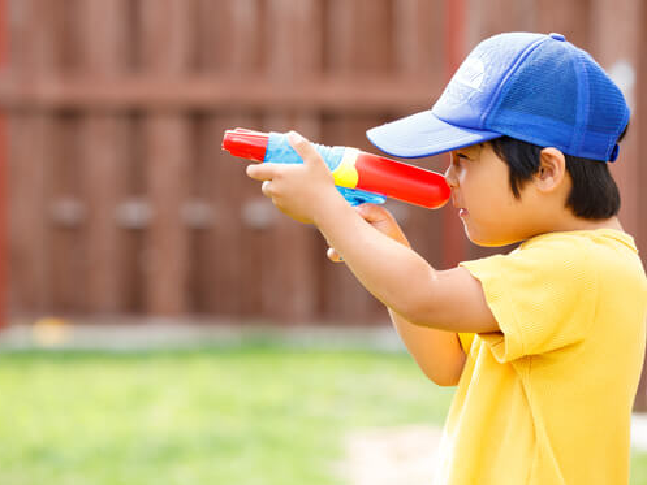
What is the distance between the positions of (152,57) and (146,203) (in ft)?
3.19

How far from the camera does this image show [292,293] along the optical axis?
13158 mm

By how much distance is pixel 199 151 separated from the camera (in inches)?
518

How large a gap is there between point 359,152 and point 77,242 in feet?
32.8

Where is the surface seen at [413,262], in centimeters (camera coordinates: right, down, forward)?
(14, 3, 298)

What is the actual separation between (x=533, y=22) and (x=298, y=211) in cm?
1007

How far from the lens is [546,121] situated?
3046 mm

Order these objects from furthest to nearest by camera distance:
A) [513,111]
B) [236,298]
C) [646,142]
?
[236,298]
[646,142]
[513,111]

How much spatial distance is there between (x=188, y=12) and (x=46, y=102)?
1.11 metres

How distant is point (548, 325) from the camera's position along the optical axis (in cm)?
296

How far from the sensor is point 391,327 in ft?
43.2

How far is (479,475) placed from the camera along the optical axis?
3150 millimetres

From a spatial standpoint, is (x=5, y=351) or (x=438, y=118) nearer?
(x=438, y=118)

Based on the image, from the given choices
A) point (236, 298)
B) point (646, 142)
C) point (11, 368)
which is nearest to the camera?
point (646, 142)

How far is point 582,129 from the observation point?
307 centimetres

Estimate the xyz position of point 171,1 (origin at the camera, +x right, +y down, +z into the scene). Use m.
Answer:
(-1.00, -1.59, 12.95)

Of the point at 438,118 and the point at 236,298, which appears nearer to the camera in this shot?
the point at 438,118

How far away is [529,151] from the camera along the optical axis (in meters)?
3.08

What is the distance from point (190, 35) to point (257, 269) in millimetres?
1629

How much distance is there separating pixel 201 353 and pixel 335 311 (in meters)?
1.40

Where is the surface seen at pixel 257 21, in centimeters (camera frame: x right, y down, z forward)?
(-44, -148, 1313)

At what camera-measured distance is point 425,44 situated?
1300cm

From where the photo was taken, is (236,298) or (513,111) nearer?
(513,111)
